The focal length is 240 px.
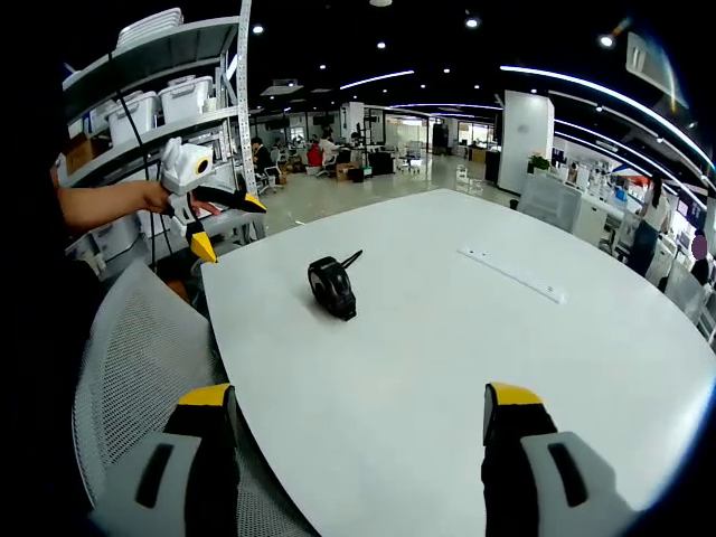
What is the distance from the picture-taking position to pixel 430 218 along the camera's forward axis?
77.7 cm

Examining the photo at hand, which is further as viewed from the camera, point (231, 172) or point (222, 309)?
point (231, 172)

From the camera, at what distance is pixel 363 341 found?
0.350m

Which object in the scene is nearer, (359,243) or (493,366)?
(493,366)

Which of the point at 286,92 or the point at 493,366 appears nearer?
the point at 493,366

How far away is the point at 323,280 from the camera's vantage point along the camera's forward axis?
0.370 m

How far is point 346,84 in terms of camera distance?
4.414 meters

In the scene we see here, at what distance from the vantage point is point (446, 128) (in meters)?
5.217

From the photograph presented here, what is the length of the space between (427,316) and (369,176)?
16.178 ft

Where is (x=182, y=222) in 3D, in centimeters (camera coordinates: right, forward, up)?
(-26.2, 26.7, 7.9)

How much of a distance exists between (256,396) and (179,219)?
0.905 feet

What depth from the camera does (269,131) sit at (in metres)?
5.039

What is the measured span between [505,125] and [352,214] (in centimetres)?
552.3

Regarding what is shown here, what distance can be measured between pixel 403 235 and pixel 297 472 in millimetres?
610

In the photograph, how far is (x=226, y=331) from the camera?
36.5cm

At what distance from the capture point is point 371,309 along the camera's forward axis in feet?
1.351

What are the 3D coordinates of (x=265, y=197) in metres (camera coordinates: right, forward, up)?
(-1.801, 4.001, 1.476)

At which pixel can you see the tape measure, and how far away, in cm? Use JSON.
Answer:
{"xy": [332, 285], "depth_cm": 36.8}
